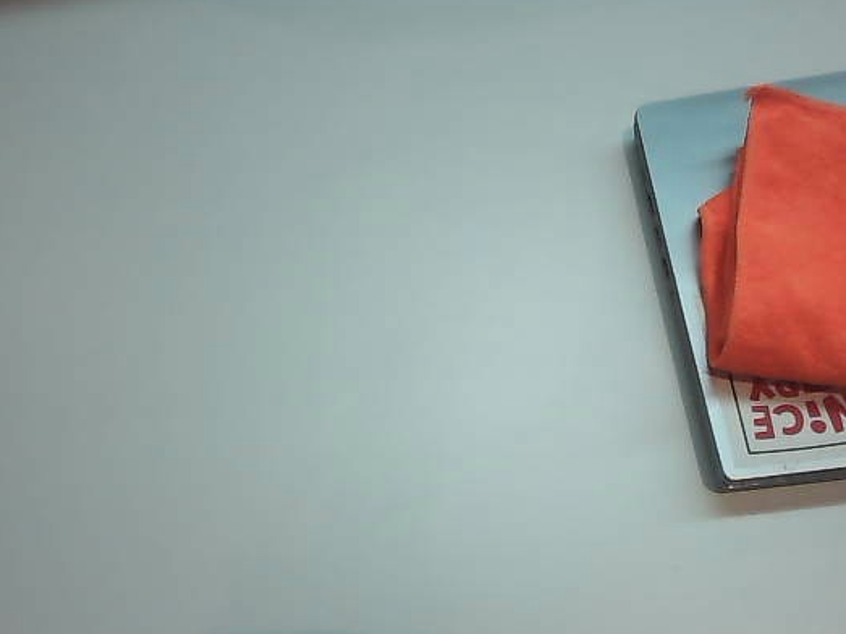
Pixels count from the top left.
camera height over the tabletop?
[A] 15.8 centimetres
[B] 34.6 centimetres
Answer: B
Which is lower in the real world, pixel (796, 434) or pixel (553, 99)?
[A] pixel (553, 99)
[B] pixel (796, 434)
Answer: A
